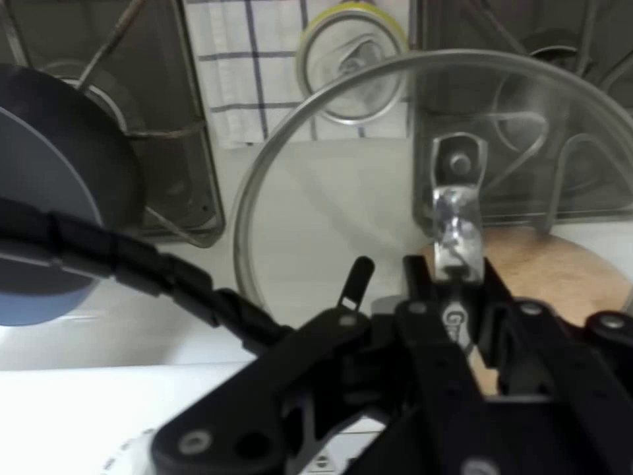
depth of pixel (59, 143)	294 mm
depth of pixel (88, 33)	376 mm
depth of pixel (221, 361)	447 mm
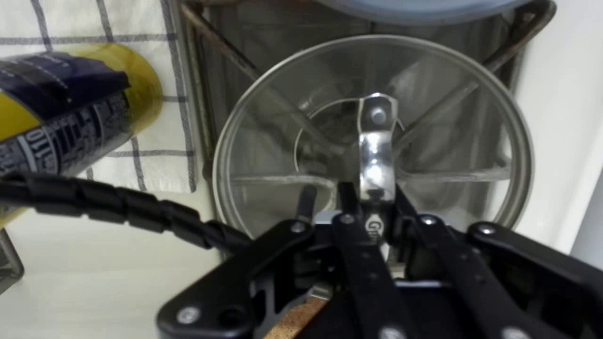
depth of pixel (16, 28)	211 mm
depth of pixel (241, 268)	99 mm
depth of pixel (470, 44)	236 mm
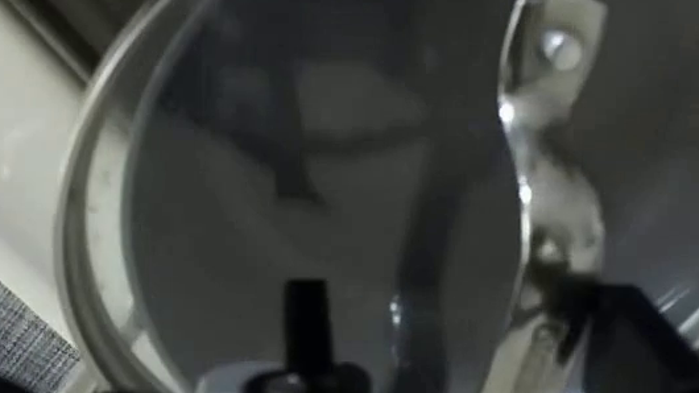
depth of pixel (110, 181)	191 mm
depth of pixel (363, 136)	198 mm
depth of pixel (260, 321)	221 mm
